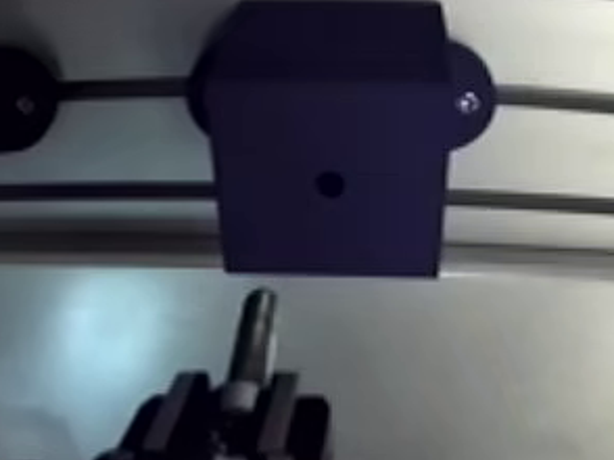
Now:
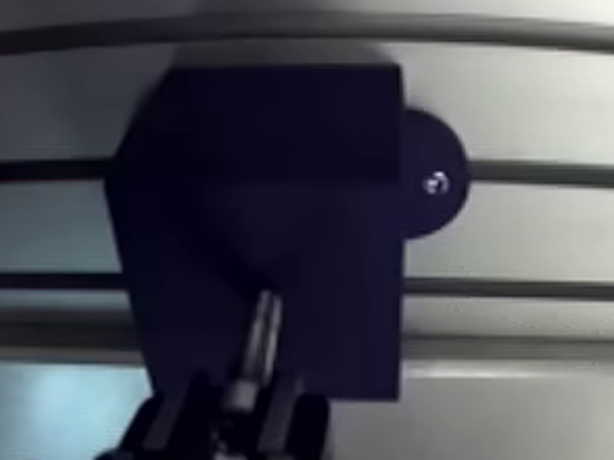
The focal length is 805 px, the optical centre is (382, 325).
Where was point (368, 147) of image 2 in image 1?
[420, 61]
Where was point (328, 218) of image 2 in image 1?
[389, 114]
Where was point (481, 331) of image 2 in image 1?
[499, 239]
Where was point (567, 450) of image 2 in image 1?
[573, 353]
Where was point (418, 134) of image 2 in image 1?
[453, 61]
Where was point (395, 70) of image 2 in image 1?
[437, 6]
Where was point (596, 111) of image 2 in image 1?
[602, 46]
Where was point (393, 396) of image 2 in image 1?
[433, 274]
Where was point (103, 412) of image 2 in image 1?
[156, 314]
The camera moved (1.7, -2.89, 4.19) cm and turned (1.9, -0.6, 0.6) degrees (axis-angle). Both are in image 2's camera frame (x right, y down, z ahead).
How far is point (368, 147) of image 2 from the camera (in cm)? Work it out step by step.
Match in image 1: (420, 61)
Lens distortion: too large to triangulate
Depth ≈ 19.9 cm
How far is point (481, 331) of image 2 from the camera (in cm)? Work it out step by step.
Match in image 1: (499, 239)
Lens distortion: small
Corrected for the turn = (499, 239) rotated by (-1.9, 0.6, -0.6) degrees = (506, 265)
Shift in y = 265 - 331 = -66 px
Pixels from centre = 265 - 325 = -60 px
Depth = (focal length · move down - pixels from centre · move ahead) / shift = (805 · (-2.89) - (-60) · 4.19) / (-66) = (-2326.45 - (-251.4)) / (-66) = -2075.05 / (-66) = 31.4 cm
